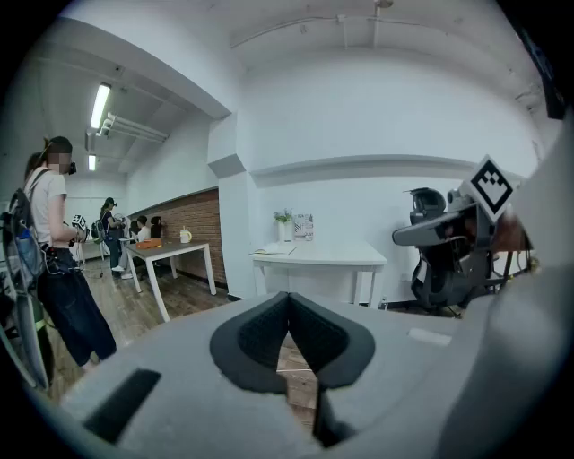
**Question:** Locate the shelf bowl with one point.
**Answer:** I can't find the shelf bowl in this picture.

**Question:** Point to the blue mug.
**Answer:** This image doesn't seem to have a blue mug in it.

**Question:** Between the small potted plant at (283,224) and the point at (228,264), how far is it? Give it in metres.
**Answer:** 0.82 m

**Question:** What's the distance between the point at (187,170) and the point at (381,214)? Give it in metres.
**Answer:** 2.59 m

